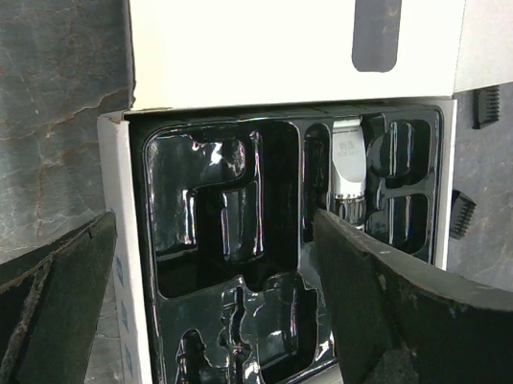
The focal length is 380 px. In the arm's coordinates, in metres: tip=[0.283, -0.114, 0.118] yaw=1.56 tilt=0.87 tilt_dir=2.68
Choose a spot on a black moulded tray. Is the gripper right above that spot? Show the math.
Black moulded tray: at (230, 183)
Spot straight below the gripper: (138, 185)
Error right in the picture ≈ 0.062 m
Error up in the picture ≈ 0.000 m
Picture right, in the arm's axes = (cos(yaw), sin(yaw)) = (cos(1.56), sin(1.56)) = (0.011, 1.000)
Picture up, in the arm's axes = (-sin(yaw), cos(yaw)) = (-1.000, 0.011)
Move = error right × picture right + error up × picture up = 0.062 × (0.011, 1.000) + 0.000 × (-1.000, 0.011) = (0.001, 0.062) m
Target = tip + move = (0.283, -0.114) + (0.001, 0.062) = (0.284, -0.052) m
Length of the move = √(0.001² + 0.062²) = 0.062 m
Lined up (within 0.02 m)? 0.062 ≥ 0.02, so no
